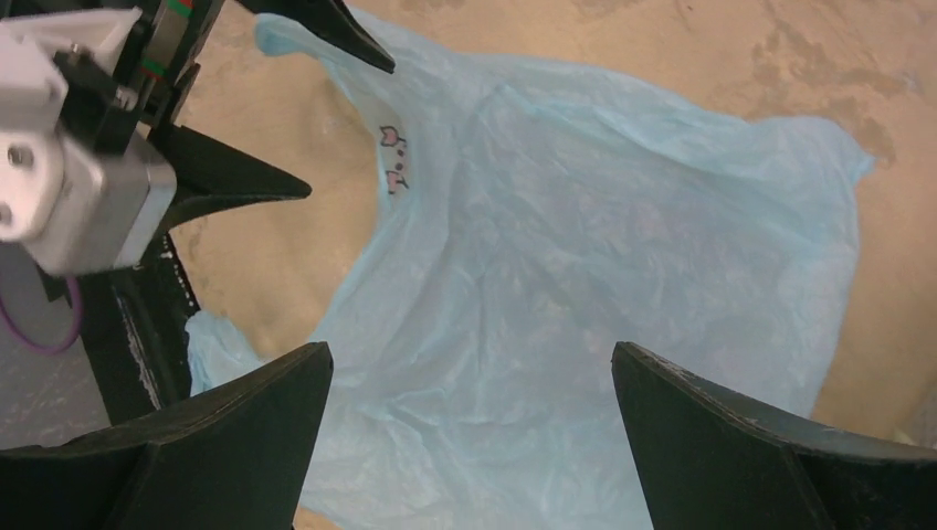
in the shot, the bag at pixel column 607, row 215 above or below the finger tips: above
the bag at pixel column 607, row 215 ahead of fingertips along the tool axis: 160 mm
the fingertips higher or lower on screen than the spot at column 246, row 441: higher
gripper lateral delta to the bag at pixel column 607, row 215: 87 mm to the right
